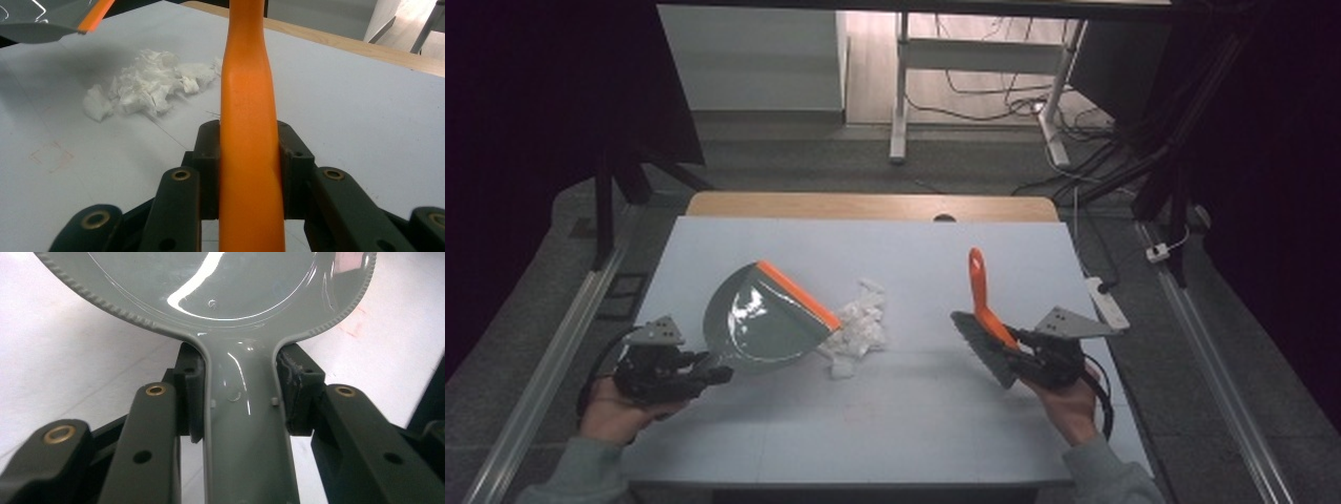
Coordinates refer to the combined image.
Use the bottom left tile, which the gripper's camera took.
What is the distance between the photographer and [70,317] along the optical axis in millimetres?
184

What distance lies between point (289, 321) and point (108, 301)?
81mm

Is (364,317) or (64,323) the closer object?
(64,323)

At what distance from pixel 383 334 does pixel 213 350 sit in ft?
0.76

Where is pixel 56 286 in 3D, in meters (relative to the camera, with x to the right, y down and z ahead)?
(-0.143, -0.079, 0.194)

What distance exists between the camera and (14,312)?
177mm

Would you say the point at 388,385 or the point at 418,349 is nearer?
the point at 388,385

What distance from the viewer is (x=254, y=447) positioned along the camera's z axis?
83mm

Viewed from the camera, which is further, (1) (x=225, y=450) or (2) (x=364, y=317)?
(2) (x=364, y=317)

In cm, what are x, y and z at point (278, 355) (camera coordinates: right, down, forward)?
(2.4, -1.0, 9.8)

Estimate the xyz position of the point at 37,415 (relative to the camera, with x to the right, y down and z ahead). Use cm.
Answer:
(-12.4, 2.5, 15.1)

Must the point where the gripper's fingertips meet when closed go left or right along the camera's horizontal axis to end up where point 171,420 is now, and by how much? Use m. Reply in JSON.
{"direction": "left", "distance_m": 0.019}

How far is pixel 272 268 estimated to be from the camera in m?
0.13

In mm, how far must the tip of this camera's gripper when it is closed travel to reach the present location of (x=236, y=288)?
44

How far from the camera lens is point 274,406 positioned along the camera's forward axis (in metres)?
0.09

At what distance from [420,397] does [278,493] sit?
221 millimetres

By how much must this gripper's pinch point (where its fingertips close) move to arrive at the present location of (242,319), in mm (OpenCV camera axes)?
(5, -25, 7)

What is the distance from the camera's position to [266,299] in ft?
0.39

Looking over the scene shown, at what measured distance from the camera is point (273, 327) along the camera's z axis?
11.1 cm

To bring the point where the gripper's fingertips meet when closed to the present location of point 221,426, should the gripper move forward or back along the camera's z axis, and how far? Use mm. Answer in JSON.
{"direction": "back", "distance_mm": 23}

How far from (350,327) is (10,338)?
301 mm

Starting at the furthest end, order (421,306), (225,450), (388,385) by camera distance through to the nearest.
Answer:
(421,306) > (388,385) > (225,450)

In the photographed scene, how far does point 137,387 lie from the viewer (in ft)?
0.56

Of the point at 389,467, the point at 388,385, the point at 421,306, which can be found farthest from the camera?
the point at 421,306

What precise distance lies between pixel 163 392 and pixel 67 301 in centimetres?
17.2

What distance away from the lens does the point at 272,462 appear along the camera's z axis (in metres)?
0.08

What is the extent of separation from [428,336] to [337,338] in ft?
0.39
